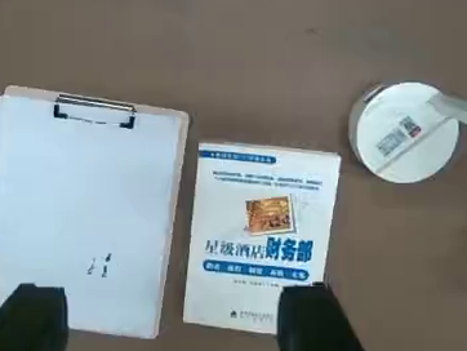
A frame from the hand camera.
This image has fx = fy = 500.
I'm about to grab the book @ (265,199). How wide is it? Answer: 170 mm
